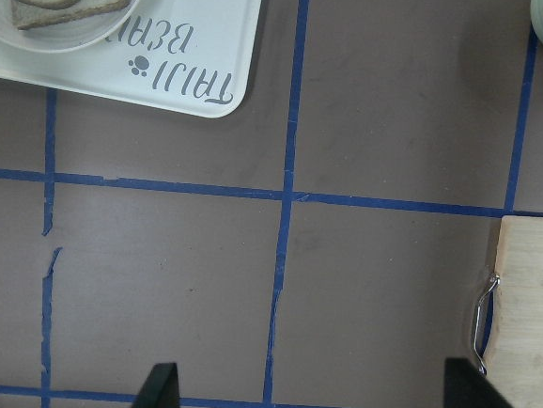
Relative to the camera, point (32, 26) sits at a depth of 42.0 cm.
Relative to the camera, point (434, 327) sits at a depth of 47.3 cm.
Relative to the camera, point (434, 119) sits at a depth of 44.7 cm.
